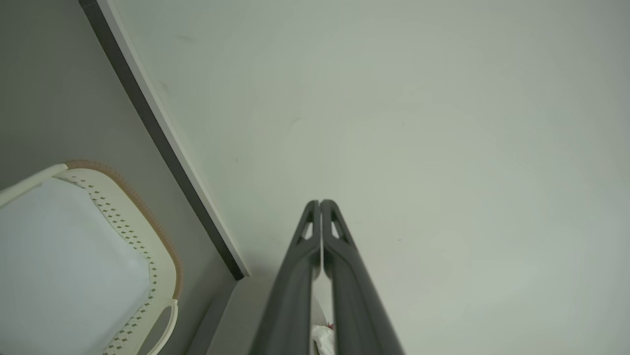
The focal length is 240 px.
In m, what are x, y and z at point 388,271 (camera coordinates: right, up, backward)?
(0.246, -0.283, -0.810)

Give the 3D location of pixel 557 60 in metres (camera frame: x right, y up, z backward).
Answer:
(0.470, 0.247, -0.441)

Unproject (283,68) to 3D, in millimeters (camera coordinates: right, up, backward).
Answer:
(-67, 249, -498)

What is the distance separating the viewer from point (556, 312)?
2.799 feet

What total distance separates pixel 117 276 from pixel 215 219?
0.34m

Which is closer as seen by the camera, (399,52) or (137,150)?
(399,52)

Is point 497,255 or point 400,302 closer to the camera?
point 497,255

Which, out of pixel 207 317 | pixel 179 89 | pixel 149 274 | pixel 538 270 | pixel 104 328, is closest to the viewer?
pixel 104 328

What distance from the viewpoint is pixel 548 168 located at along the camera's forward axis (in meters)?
0.56

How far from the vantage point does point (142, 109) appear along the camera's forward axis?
22.18 inches

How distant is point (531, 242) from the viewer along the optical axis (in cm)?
68.7

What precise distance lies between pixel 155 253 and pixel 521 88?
31.31 inches

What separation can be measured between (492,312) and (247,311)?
2.958 ft

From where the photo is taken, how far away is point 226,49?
0.49m

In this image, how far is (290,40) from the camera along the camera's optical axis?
469mm

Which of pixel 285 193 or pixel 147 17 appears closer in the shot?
pixel 147 17

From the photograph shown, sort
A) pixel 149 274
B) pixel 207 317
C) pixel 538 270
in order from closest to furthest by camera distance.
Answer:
pixel 149 274, pixel 207 317, pixel 538 270

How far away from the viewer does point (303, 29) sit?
457 mm

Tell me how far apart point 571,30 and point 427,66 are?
0.26 meters

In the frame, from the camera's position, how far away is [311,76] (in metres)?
0.50

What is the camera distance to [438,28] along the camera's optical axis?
437mm

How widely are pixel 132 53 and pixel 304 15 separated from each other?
37.5cm

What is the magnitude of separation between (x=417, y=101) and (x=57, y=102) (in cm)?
68.7
